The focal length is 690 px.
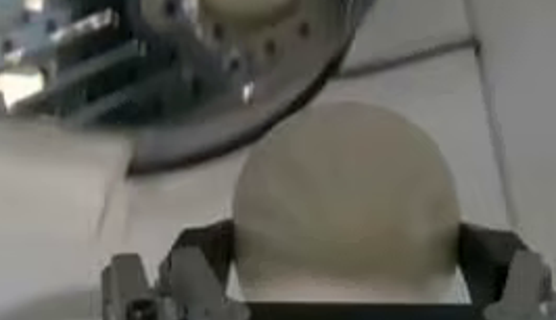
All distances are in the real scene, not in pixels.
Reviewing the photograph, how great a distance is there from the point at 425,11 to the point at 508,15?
79 mm

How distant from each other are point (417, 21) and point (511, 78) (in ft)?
0.322

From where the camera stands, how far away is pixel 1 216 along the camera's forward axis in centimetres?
31.4

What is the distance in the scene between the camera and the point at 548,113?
59.5cm

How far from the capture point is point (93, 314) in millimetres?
491

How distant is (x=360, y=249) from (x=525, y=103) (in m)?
0.418

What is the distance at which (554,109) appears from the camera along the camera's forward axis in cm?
59.7

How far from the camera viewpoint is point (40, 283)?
1.609ft

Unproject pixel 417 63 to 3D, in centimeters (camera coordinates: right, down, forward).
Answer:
(12.4, -8.6, 59.8)

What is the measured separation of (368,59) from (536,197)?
0.182m

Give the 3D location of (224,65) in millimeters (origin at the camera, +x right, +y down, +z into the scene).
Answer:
(-31, -56, 404)

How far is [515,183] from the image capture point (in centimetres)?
56.9

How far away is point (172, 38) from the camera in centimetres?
40.7

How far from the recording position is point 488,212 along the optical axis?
1.855ft

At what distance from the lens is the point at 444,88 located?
59.4 centimetres

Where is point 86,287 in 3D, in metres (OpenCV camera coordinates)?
(-0.131, 0.086, 0.494)
